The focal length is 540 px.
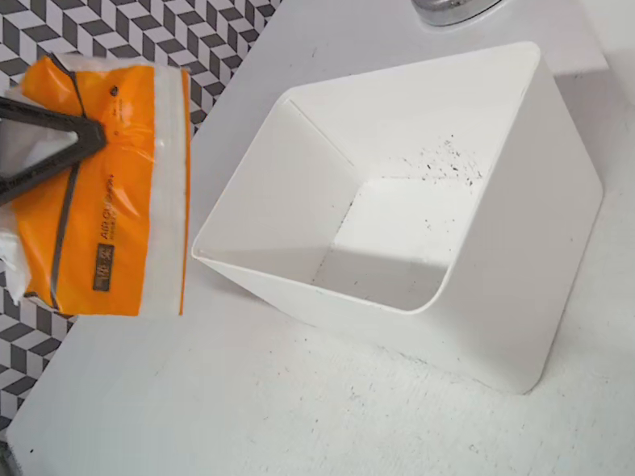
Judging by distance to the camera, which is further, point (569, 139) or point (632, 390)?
point (569, 139)

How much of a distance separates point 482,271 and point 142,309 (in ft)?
0.74

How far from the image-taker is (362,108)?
1.150 ft

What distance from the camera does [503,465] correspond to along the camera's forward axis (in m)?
0.24

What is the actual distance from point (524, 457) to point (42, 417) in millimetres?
526

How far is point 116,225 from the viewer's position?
1.125ft

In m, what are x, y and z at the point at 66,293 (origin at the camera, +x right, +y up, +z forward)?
(-0.146, -0.031, 0.335)

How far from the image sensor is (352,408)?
1.043 feet

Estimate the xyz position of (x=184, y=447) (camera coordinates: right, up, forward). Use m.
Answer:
(-0.094, -0.143, 0.406)

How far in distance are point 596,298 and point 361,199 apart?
204 mm

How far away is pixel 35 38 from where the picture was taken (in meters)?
0.68

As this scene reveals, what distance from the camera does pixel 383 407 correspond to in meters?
0.30

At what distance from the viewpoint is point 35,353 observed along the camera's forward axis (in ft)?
2.31

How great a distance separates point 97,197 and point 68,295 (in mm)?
57

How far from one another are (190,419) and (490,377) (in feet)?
0.84

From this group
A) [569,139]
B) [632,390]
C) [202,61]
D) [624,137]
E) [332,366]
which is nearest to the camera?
[632,390]

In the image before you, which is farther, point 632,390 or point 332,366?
point 332,366

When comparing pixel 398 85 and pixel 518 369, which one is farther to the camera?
pixel 398 85

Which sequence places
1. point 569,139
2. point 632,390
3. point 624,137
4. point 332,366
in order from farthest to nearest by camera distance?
point 332,366, point 624,137, point 569,139, point 632,390

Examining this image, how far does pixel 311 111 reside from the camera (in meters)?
0.39

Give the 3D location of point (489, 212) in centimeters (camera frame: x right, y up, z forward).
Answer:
(7.1, 0.9, 21.3)

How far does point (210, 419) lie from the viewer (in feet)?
1.32

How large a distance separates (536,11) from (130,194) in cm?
31.1
